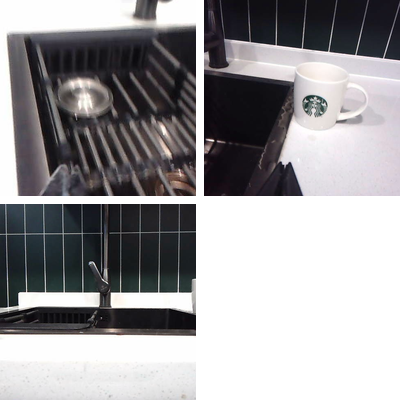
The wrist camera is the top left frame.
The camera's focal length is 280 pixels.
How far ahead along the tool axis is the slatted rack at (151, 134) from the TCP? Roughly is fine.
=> 20 cm
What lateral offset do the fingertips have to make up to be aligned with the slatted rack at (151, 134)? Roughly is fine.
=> 8 cm right
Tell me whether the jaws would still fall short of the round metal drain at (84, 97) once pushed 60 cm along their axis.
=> No
